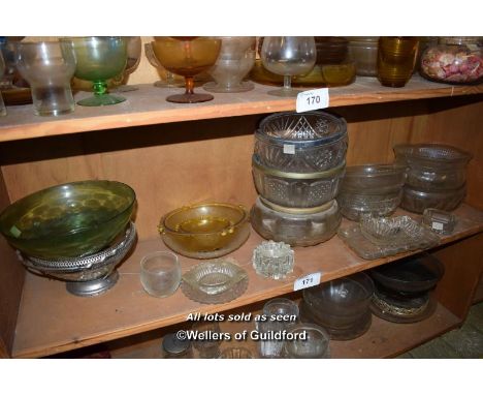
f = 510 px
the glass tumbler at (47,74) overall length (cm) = 13
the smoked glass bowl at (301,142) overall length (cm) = 20
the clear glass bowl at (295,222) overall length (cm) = 20
